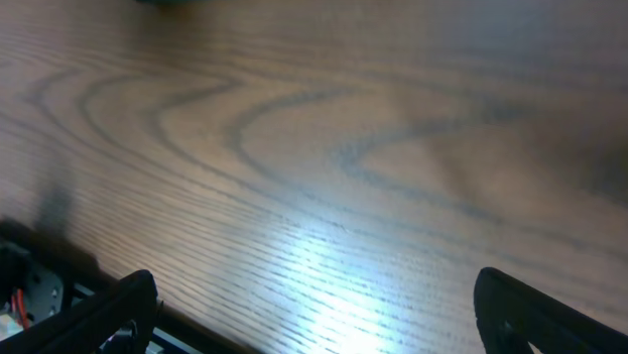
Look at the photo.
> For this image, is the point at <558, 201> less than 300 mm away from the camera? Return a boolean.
True
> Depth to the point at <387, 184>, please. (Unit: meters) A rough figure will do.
0.21 m.
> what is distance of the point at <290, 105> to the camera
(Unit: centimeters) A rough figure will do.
24 cm.
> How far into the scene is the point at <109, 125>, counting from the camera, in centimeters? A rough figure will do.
32 cm.
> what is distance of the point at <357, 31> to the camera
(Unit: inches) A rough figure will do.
9 in.
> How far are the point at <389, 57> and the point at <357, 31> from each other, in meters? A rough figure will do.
0.03 m.
